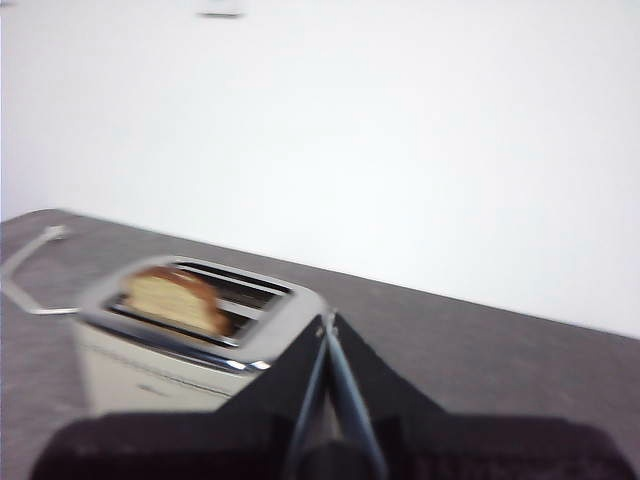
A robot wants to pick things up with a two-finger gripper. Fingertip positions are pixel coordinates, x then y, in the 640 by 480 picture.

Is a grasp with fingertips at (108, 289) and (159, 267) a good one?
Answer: No

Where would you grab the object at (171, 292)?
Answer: [[169, 321], [217, 292]]

